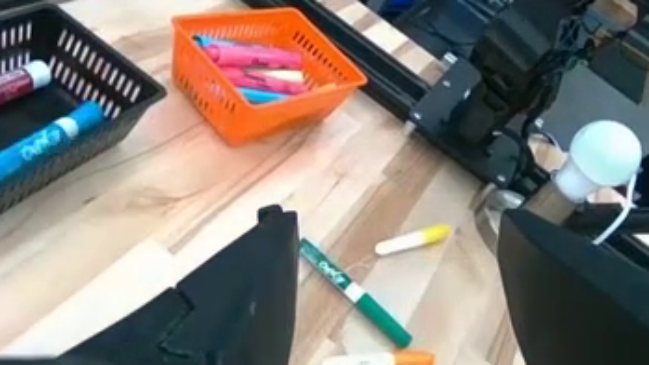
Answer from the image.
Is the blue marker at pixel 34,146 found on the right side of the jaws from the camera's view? nope
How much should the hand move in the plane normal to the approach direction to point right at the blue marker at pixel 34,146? 20.8 cm to the left, 7.8 cm down
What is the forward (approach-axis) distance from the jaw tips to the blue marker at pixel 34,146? 25.2 cm
